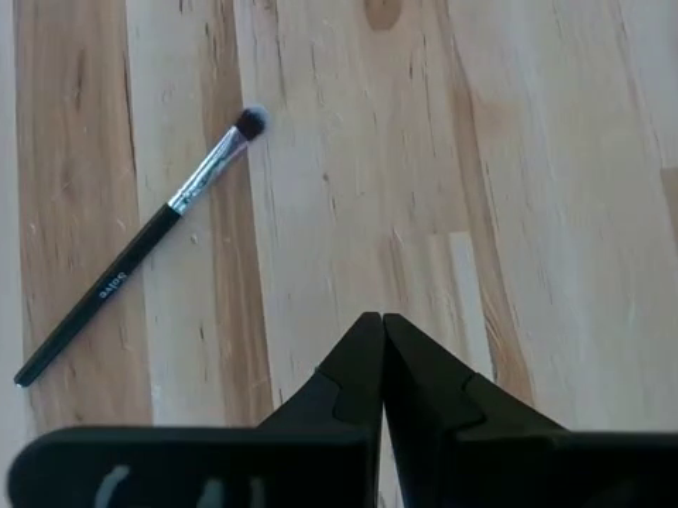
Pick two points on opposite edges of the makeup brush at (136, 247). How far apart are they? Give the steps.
Physical span ≈ 13.8 cm
Edge pixels: (14, 381), (263, 110)
Apparent span = sqrt((263 - 14)^2 + (381 - 110)^2) = 368 px
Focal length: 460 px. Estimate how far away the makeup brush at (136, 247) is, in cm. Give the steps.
Depth = focal length * physical span / apparent span = 460 * 13.8 / 368 = 17.2 cm
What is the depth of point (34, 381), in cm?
16.6
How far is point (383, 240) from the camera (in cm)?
18.8
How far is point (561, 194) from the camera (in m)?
0.20
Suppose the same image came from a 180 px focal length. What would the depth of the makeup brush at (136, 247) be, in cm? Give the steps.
Depth = focal length * physical span / apparent span = 180 * 13.8 / 368 = 6.8 cm
